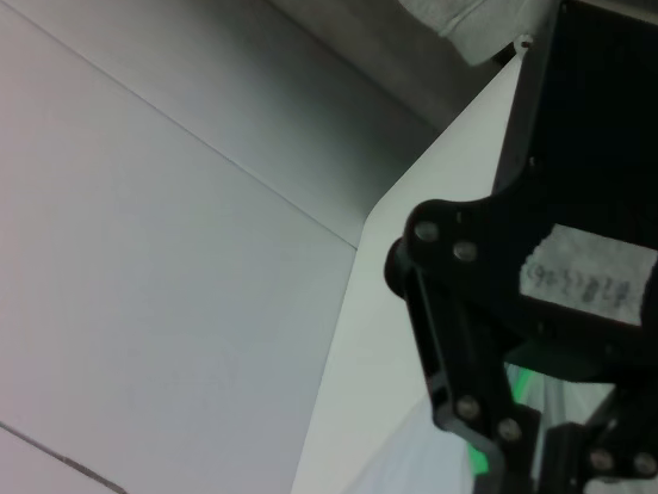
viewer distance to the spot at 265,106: 83cm.
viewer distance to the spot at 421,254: 14cm.
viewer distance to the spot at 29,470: 46cm.
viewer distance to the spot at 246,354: 61cm.
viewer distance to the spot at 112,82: 71cm.
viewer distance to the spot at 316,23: 88cm.
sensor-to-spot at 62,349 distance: 52cm.
